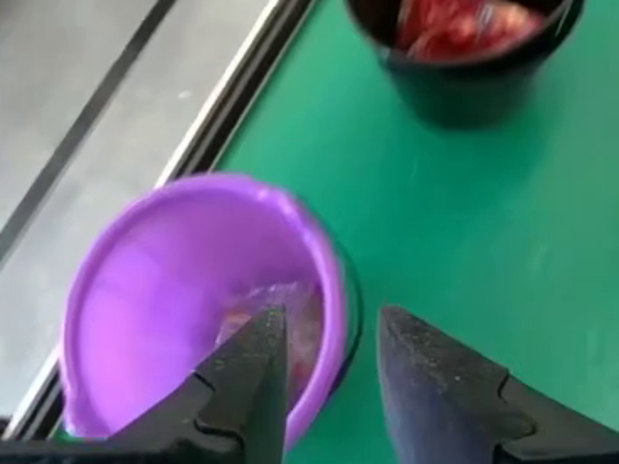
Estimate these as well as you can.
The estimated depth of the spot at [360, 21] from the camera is 15in.
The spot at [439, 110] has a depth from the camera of 15in.
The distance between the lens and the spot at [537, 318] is 14in.
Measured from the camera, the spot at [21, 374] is 58in away.
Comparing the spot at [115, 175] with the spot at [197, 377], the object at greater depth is the spot at [115, 175].
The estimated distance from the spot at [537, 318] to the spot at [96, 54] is 70in.
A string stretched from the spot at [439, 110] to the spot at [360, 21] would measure 3in.
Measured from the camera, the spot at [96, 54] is 70in away.
